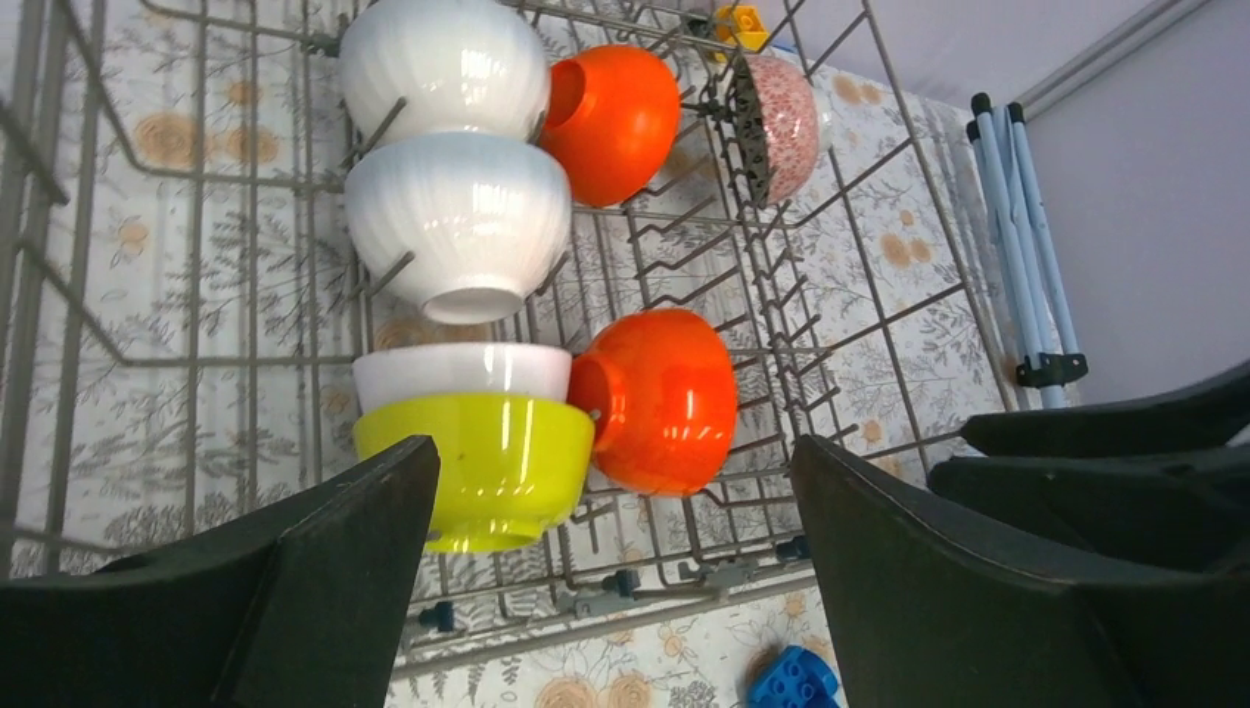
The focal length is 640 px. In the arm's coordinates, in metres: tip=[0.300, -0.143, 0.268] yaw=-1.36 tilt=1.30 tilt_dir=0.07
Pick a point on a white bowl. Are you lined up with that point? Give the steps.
White bowl: at (444, 52)
Spot straight below the gripper: (479, 519)
Offset right in the image ≈ -0.042 m
Offset up in the image ≈ 0.223 m
Image right, in the arm's axes = (cos(yaw), sin(yaw)) = (cos(-1.36), sin(-1.36)) = (0.209, -0.978)
Image up, in the arm's axes = (-sin(yaw), cos(yaw)) = (0.978, 0.209)
Move = offset right * image right + offset up * image up = -0.042 * (0.209, -0.978) + 0.223 * (0.978, 0.209) = (0.209, 0.088) m
Target = tip + move = (0.300, -0.143) + (0.209, 0.088) = (0.509, -0.055) m
Distance to move = sqrt(0.209^2 + 0.088^2) = 0.227 m
Lined up (within 0.02 m)? 0.227 >= 0.02, so no
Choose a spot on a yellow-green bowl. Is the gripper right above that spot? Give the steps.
Yellow-green bowl: at (513, 441)
Spot straight below the gripper: (479, 519)
Offset right in the image ≈ 0.008 m
Offset up in the image ≈ 0.030 m
Image right, in the arm's axes = (cos(yaw), sin(yaw)) = (cos(-1.36), sin(-1.36)) = (0.209, -0.978)
Image up, in the arm's axes = (-sin(yaw), cos(yaw)) = (0.978, 0.209)
Move = offset right * image right + offset up * image up = 0.008 * (0.209, -0.978) + 0.030 * (0.978, 0.209) = (0.031, -0.002) m
Target = tip + move = (0.300, -0.143) + (0.031, -0.002) = (0.331, -0.145) m
Distance to move = sqrt(0.031^2 + (-0.002)^2) = 0.031 m
Lined up (within 0.02 m)? 0.031 >= 0.02, so no
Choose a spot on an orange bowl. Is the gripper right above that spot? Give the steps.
Orange bowl: at (613, 111)
Spot straight below the gripper: (479, 519)
Offset right in the image ≈ 0.063 m
Offset up in the image ≈ 0.253 m
Image right, in the arm's axes = (cos(yaw), sin(yaw)) = (cos(-1.36), sin(-1.36)) = (0.209, -0.978)
Image up, in the arm's axes = (-sin(yaw), cos(yaw)) = (0.978, 0.209)
Move = offset right * image right + offset up * image up = 0.063 * (0.209, -0.978) + 0.253 * (0.978, 0.209) = (0.261, -0.009) m
Target = tip + move = (0.300, -0.143) + (0.261, -0.009) = (0.561, -0.152) m
Distance to move = sqrt(0.261^2 + (-0.009)^2) = 0.261 m
Lined up (within 0.02 m)? 0.261 >= 0.02, so no
